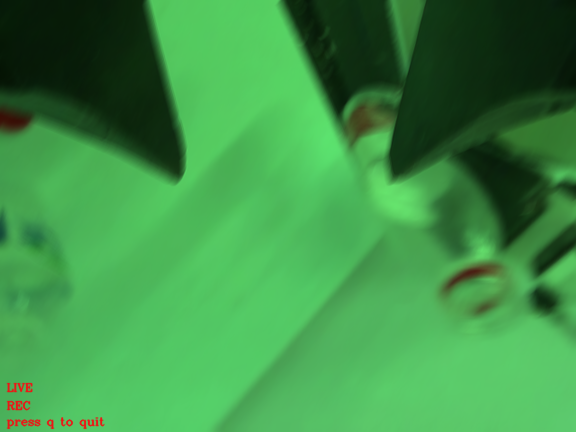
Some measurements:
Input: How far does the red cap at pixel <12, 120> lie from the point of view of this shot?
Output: 294 mm
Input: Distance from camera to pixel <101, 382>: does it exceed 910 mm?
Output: no
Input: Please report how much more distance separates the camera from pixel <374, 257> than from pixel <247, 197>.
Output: 351 mm
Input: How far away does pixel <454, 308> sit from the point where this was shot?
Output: 160 mm
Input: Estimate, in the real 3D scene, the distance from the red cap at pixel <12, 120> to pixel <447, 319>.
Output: 770 mm
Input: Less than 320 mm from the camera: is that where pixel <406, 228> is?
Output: yes
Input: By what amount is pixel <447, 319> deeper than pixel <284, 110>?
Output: 244 mm
